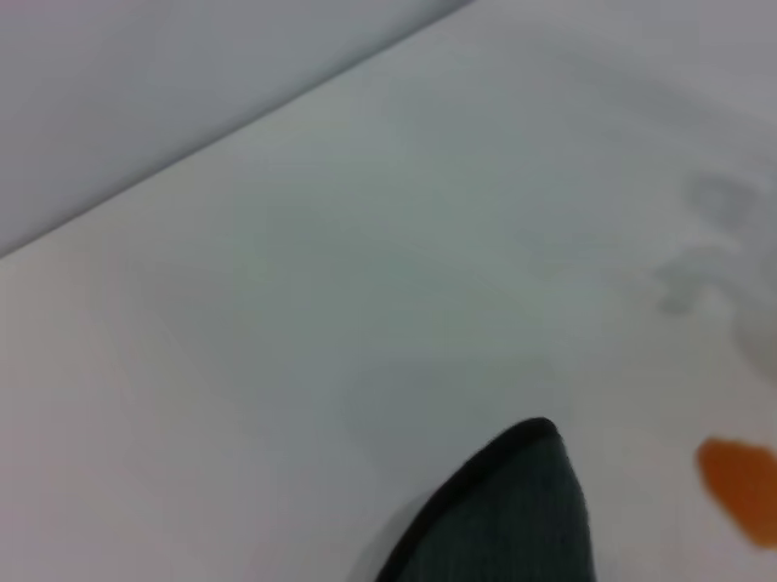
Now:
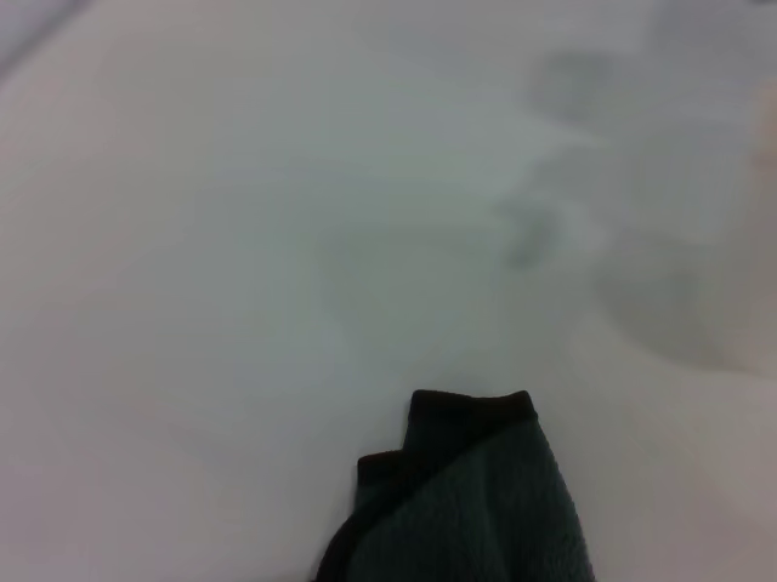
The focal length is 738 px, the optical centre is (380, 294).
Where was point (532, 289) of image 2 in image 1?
[691, 323]
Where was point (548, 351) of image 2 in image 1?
[695, 361]
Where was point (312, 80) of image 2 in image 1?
[554, 154]
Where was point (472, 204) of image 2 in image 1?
[657, 261]
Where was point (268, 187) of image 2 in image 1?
[517, 209]
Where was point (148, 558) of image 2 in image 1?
[423, 384]
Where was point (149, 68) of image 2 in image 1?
[444, 114]
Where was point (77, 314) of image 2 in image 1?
[387, 243]
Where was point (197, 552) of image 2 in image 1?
[452, 391]
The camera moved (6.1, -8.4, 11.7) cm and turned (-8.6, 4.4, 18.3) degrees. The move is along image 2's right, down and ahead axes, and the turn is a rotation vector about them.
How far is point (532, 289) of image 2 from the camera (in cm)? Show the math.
In image 1: (691, 323)
Lens distortion: small
Without the rotation = (691, 323) rotated by (8.6, -4.4, -18.3) degrees = (607, 125)
Parallax in y = 125 − 289 = -164 px
Pixels from centre = 125 − 294 = -169 px
Depth = (focal length × move down − pixels from centre × move ahead) ÷ parallax = (738 × (-8.4) − (-169) × 11.7) ÷ (-164) = (-6199.2 − (-1977.3)) ÷ (-164) = -4221.9 ÷ (-164) = 25.7 cm
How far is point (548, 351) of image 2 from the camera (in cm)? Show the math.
In image 1: (695, 361)
Lens distortion: small
Without the rotation = (695, 361) rotated by (8.6, -4.4, -18.3) degrees = (620, 160)
Parallax in y = 160 − 351 = -191 px
Pixels from centre = 160 − 294 = -134 px
Depth = (focal length × move down − pixels from centre × move ahead) ÷ parallax = (738 × (-8.4) − (-134) × 11.7) ÷ (-191) = (-6199.2 − (-1567.8)) ÷ (-191) = -4631.4 ÷ (-191) = 24.2 cm
